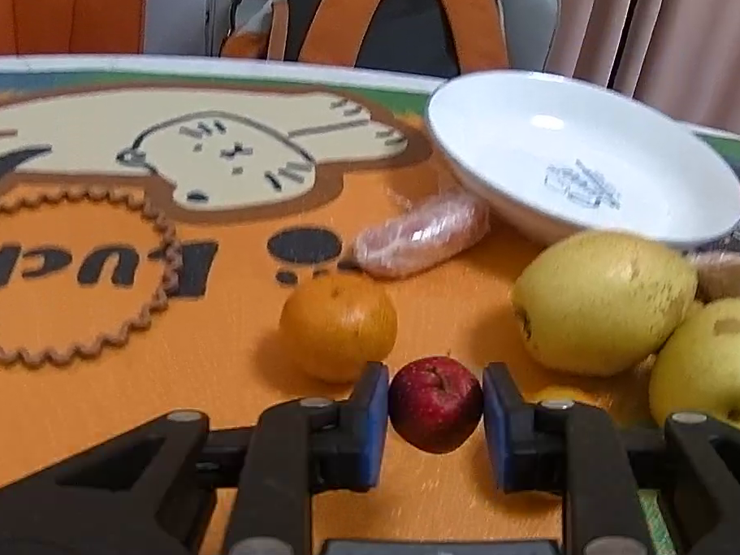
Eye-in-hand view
Asked which side of the small red fruit near (434,401) the yellow fruit near (600,298) is on, which answer would be the truth, left or right?

Right

Panning a tight window horizontally from the yellow fruit near (600,298) toward the small red fruit near (434,401): is that a pan to the left or right?

Left

If you rotated this photo by 180 degrees, would the yellow fruit near (600,298) be the higher of the two, compared with the small red fruit near (434,401)?

No

